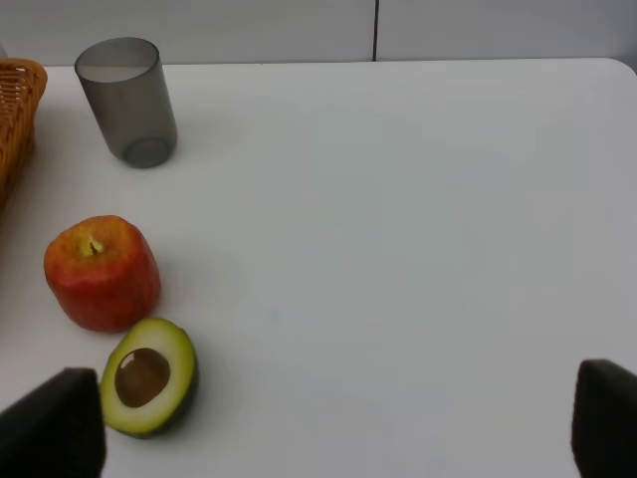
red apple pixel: (x=103, y=271)
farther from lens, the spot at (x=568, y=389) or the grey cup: the grey cup
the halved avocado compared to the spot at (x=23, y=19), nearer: the halved avocado
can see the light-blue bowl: no
